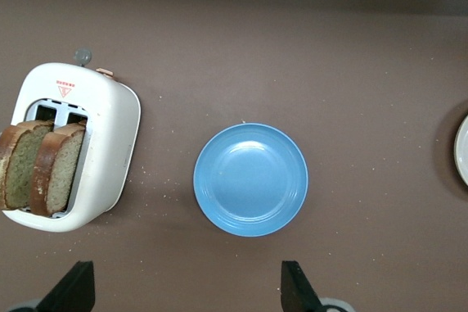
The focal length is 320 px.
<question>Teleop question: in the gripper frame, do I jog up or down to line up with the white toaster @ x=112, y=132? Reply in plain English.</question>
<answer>For pointing at the white toaster @ x=112, y=132, the required vertical shift in the gripper's frame is up.</answer>
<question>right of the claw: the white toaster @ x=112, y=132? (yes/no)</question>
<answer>no</answer>
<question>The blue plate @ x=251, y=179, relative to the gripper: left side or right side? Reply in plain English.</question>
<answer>With respect to the fingers, the blue plate @ x=251, y=179 is located on the right.</answer>
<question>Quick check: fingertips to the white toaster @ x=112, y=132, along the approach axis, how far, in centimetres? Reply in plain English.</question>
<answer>The white toaster @ x=112, y=132 lies ahead of the gripper tips, along the gripper axis, by 26.5 cm.</answer>
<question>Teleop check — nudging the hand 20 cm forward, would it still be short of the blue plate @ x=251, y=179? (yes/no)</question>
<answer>yes</answer>
